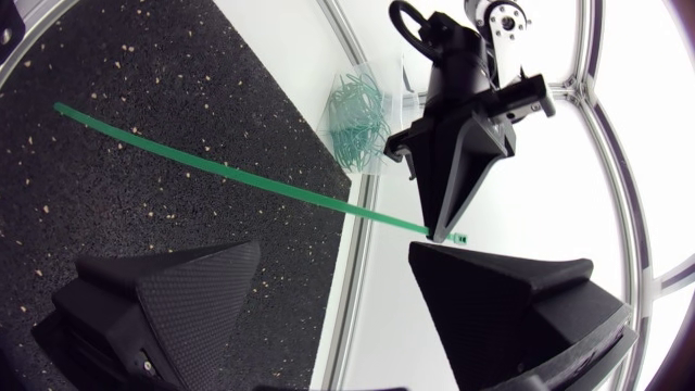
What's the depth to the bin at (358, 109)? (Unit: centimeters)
The bin at (358, 109) sits about 45.5 cm away.
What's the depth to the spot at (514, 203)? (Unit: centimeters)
The spot at (514, 203) sits about 49.5 cm away.
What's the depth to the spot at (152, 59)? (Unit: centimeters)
The spot at (152, 59) sits about 17.6 cm away.
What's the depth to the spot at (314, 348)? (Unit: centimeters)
The spot at (314, 348) sits about 39.3 cm away.
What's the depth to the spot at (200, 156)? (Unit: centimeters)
The spot at (200, 156) sits about 24.0 cm away.
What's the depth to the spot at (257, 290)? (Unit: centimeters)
The spot at (257, 290) sits about 29.8 cm away.
